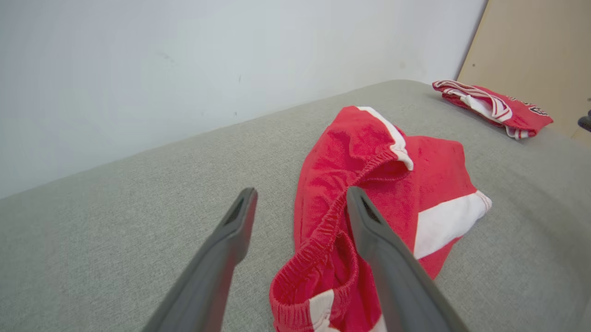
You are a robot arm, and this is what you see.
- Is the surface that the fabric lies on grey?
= Yes, it's grey.
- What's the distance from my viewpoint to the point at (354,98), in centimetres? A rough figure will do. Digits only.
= 48
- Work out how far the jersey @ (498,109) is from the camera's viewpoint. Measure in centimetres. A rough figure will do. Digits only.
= 38
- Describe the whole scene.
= A crumpled red garment with white bands lies on a grey surface, with two dark gripper fingers reaching in from the bottom of the view. Another red and white piece of fabric, folded up, lies farther back on the right. A plain white wall runs behind the surface, with a beige panel at the upper right.
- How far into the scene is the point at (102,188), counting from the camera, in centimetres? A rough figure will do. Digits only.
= 27
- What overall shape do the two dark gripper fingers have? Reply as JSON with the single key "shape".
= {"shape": "long and tapered"}
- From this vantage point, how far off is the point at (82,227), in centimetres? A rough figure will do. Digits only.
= 22
